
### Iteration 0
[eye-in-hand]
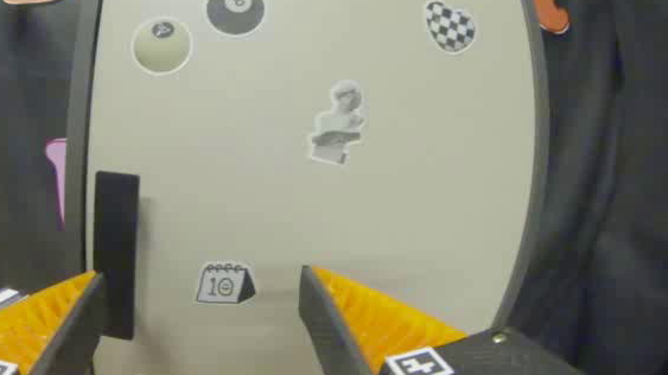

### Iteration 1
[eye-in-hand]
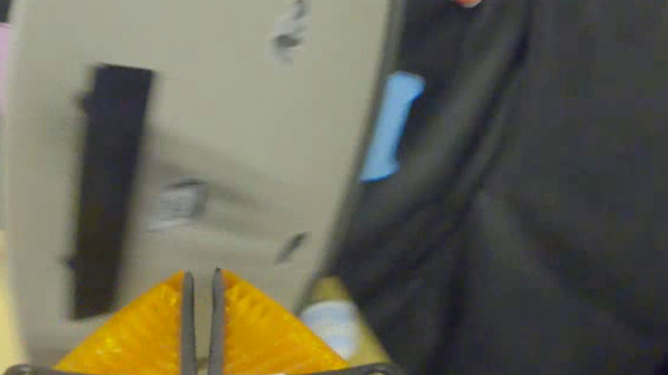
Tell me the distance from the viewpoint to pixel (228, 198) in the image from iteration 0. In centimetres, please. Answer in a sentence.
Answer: The depth is 23.4cm.
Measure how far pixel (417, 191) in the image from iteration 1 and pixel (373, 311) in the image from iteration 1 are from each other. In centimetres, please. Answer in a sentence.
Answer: That's roughly 45.4cm.
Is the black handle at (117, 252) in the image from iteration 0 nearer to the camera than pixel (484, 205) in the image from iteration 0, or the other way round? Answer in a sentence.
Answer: That would be the black handle at (117, 252) in the image from iteration 0.
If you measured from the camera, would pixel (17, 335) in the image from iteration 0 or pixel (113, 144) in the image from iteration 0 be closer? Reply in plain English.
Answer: Pixel (17, 335) in the image from iteration 0, by the look of it.
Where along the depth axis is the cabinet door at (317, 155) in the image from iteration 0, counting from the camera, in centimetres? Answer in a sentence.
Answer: The depth is 24.0cm.
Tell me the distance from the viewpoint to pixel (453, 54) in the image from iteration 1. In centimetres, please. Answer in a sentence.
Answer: Pixel (453, 54) in the image from iteration 1 sits about 98.6cm away.
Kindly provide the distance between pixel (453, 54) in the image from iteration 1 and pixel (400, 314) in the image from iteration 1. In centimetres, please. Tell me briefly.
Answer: Around 83.2cm.
